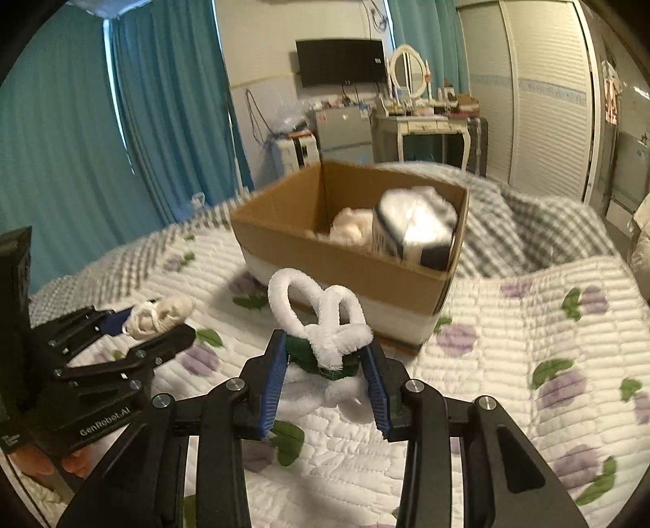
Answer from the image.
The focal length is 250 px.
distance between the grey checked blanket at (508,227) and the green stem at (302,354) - 0.381 m.
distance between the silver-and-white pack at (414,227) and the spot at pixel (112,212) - 1.734 m.
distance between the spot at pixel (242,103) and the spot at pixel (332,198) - 1.805 m.
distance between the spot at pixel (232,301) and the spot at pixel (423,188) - 0.283 m.
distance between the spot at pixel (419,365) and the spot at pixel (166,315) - 0.225 m.
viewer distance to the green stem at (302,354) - 0.109 m.
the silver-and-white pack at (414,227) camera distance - 0.181 m.
